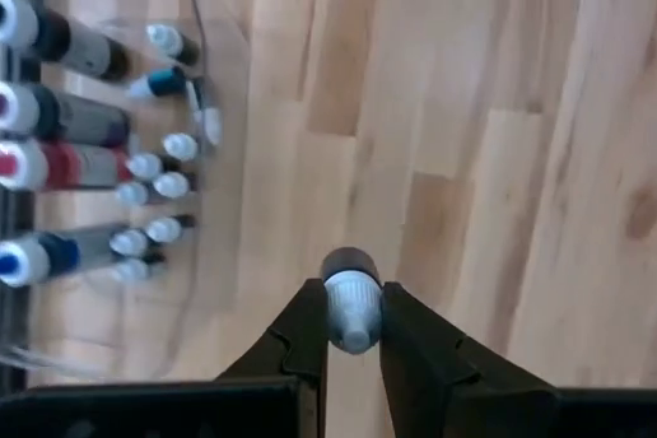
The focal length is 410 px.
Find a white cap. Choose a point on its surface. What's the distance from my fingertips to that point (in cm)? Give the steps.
Where the fingertips would meet: pixel (364, 304), depth ≈ 11.0 cm
White cap: pixel (353, 288), depth ≈ 10.3 cm
Ahead = object depth − fingertip depth = 10.3 − 11.0 = -0.7 cm
Right of the fingertips ≈ -0.3 cm
Down from the fingertips ≈ -0.5 cm
Distance = √(ahead² + right² + down²) = √((-0.7)² + (-0.3)² + (-0.5)²) = 0.9 cm
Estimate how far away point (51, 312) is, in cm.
37.0
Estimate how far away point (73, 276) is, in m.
0.36
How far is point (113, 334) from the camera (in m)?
0.36
